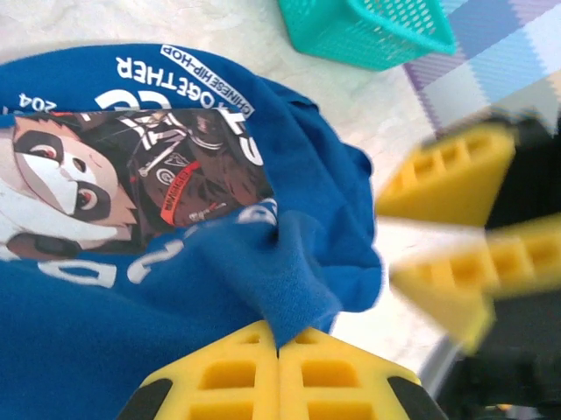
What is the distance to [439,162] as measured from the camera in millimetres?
159

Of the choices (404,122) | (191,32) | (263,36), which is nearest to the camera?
(191,32)

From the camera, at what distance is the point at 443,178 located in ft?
0.51

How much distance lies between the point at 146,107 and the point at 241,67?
0.09m

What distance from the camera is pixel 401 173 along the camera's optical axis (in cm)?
16.8

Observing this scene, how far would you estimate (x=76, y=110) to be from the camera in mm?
205

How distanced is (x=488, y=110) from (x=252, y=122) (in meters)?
0.52

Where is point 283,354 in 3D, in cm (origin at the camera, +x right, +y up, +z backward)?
(0.2, -3.0, -7.1)

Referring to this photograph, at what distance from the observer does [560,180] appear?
0.496ft

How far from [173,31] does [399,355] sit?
403 millimetres

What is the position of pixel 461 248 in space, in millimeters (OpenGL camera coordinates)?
(68, -14, -126)

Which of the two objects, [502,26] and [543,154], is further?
[502,26]

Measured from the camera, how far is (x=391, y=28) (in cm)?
36.5

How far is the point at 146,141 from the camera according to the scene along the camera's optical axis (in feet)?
0.70

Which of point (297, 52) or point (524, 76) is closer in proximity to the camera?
point (297, 52)

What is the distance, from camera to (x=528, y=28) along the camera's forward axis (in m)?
0.54

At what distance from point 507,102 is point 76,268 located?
0.68 meters

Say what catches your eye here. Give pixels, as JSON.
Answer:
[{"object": "t-shirt", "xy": [70, 350]}]
